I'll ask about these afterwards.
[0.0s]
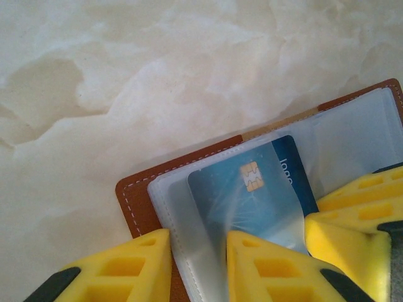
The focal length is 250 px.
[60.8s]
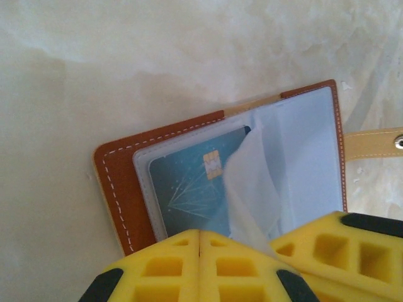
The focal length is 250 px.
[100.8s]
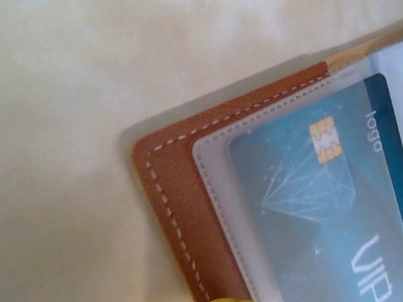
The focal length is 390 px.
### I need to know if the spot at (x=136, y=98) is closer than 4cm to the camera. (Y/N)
N

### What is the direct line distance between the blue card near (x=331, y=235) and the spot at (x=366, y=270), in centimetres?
1.8cm

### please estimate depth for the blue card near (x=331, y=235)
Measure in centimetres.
10.3cm

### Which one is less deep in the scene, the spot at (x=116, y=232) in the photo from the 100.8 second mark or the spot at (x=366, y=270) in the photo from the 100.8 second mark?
The spot at (x=116, y=232) in the photo from the 100.8 second mark

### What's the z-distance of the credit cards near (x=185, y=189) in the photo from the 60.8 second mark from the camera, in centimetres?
10.0cm

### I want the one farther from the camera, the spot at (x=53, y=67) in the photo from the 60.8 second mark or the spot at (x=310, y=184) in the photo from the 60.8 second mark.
The spot at (x=310, y=184) in the photo from the 60.8 second mark

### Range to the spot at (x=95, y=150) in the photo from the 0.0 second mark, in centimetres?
9.5cm

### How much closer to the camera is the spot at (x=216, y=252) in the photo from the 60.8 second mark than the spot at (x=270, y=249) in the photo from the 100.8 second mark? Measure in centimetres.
2.3cm

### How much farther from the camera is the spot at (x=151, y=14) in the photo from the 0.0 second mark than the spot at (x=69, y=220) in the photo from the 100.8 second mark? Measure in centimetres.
2.2cm

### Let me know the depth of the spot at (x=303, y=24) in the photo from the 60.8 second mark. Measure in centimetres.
15.0cm

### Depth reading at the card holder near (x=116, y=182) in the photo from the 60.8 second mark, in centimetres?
8.5cm

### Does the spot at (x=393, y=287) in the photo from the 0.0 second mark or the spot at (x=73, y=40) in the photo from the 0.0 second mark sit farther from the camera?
The spot at (x=73, y=40) in the photo from the 0.0 second mark

